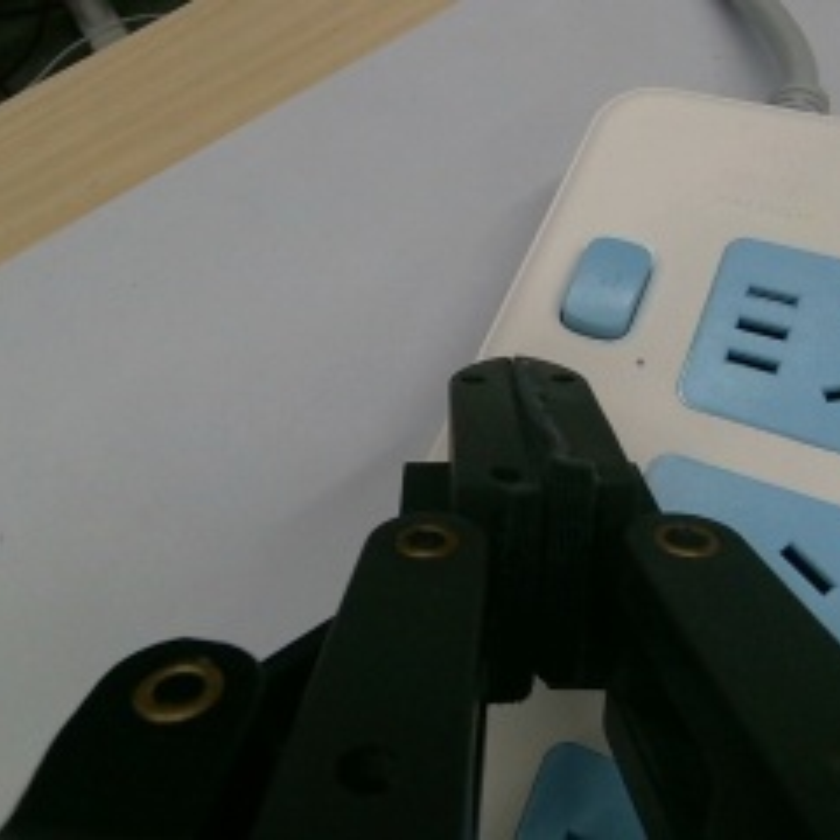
Prompt: Should a rope on the blue switch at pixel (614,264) be pulled rightwards to centre it in the frame?
Response: no

Prompt: Which side of the blue switch needs a block so the white power strip can't slide sideways into it, right or left, from the camera's view?
Response: right

Prompt: Suppose someone pokes the white power strip so it slides left in the picture; does it go toward the centre or away from the centre of the frame?
Response: toward the centre

